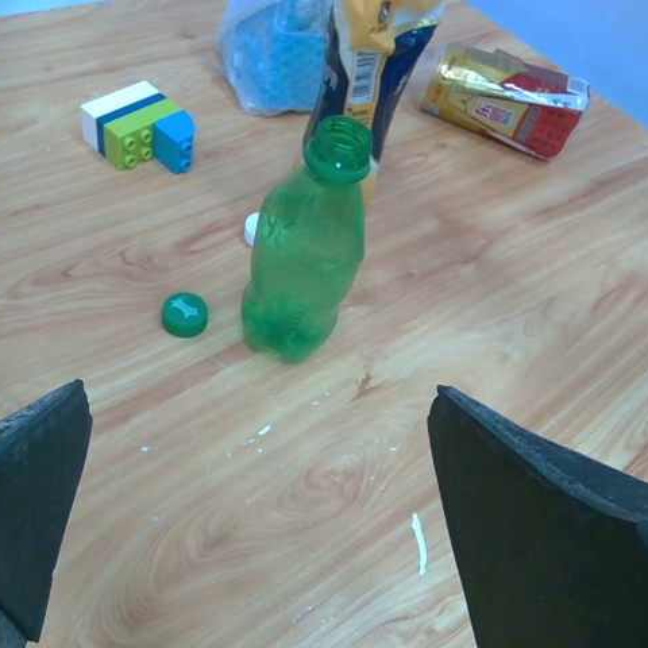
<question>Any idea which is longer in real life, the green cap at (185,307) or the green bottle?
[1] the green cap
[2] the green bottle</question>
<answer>[2] the green bottle</answer>
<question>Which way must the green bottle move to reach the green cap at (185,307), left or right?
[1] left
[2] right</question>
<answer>[1] left</answer>
